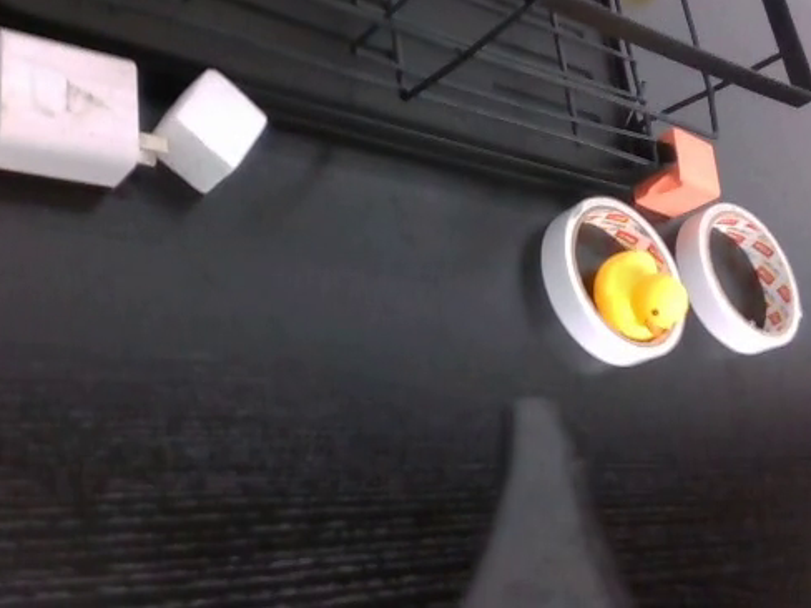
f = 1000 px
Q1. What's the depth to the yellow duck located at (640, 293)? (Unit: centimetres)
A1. Its depth is about 54.5 cm.

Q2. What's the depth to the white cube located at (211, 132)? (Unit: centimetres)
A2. Its depth is about 42.9 cm.

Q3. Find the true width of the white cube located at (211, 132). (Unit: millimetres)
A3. 38 mm, roughly.

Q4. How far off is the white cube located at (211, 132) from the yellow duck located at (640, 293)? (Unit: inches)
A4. Approximately 10.0 in.

